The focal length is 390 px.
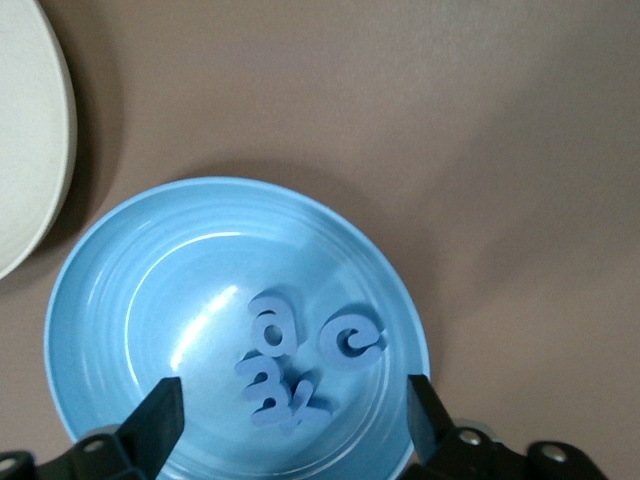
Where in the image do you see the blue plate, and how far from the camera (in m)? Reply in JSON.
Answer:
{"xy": [129, 301], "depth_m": 0.215}

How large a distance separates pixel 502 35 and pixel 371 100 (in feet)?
0.217

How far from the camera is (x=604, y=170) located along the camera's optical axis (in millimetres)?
183

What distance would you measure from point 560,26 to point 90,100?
9.29 inches

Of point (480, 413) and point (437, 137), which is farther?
point (480, 413)

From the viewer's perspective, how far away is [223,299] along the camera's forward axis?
0.212 metres

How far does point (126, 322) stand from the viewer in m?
0.217

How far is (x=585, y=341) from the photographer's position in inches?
7.83

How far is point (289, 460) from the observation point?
0.222 m

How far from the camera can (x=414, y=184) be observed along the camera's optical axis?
0.637 ft

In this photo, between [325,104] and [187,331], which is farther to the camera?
[187,331]

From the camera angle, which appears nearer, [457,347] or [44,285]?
[457,347]

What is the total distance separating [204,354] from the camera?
0.219m

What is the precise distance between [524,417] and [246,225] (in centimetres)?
18.3

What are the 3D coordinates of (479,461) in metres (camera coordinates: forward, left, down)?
(0.095, -0.039, 0.055)

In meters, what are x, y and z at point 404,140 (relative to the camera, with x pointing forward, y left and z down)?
(0.191, -0.041, -0.050)

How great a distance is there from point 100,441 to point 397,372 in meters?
0.137

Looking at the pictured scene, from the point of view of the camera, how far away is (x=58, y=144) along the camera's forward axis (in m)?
0.209

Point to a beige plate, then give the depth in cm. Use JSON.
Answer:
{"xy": [30, 151], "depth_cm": 21.2}
